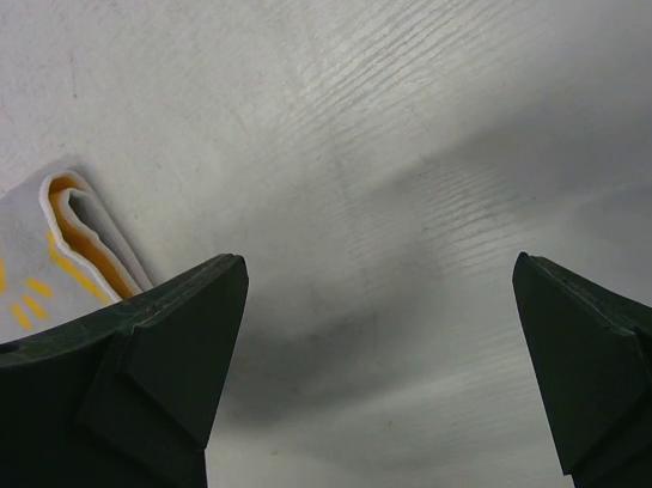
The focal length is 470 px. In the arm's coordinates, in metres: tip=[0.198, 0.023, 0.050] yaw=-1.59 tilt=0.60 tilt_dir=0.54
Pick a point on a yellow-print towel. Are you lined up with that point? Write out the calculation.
Yellow-print towel: at (67, 261)
Spot straight below the gripper: (415, 201)
Error right in the image ≈ -0.197 m
Error up in the image ≈ -0.058 m
Image right, in the arm's axes = (cos(yaw), sin(yaw)) = (cos(-1.59), sin(-1.59)) = (-0.019, -1.000)
Image up, in the arm's axes = (-sin(yaw), cos(yaw)) = (1.000, -0.019)
Move = error right * image right + error up * image up = -0.197 * (-0.019, -1.000) + (-0.058) * (1.000, -0.019) = (-0.054, 0.198) m
Goal = tip + move = (0.198, 0.023) + (-0.054, 0.198) = (0.144, 0.221) m
Distance to move = sqrt((-0.054)^2 + 0.198^2) = 0.205 m
Lined up (within 0.02 m)? 0.205 >= 0.02, so no
